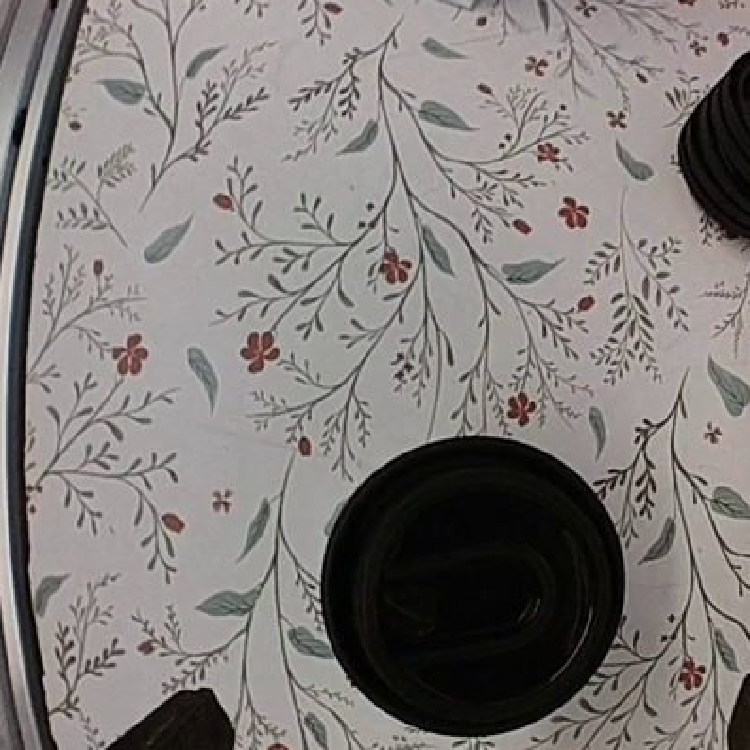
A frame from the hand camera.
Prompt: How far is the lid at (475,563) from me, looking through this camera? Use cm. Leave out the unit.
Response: 16.6

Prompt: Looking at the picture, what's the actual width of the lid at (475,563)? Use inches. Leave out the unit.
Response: 3.4

